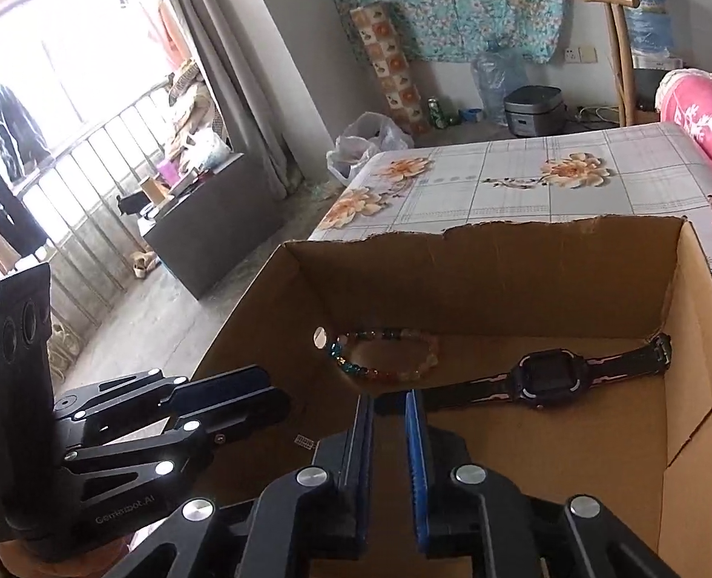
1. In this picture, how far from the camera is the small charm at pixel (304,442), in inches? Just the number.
11.4
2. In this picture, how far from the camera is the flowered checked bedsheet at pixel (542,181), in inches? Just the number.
16.9
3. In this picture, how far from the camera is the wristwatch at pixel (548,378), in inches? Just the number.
8.9
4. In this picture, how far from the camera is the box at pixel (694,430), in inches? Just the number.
4.9
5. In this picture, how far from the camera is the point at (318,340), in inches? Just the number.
13.4
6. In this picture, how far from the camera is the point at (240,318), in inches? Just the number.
10.4
